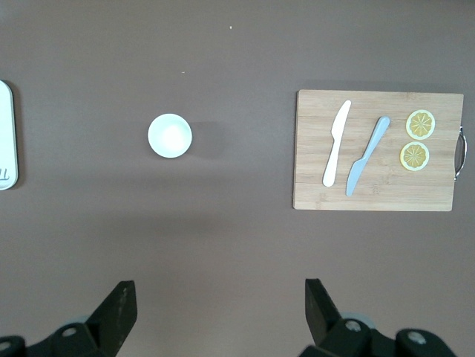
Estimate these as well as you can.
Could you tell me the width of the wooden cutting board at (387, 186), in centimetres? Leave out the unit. 32.5
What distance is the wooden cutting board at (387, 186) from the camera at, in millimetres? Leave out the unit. 586
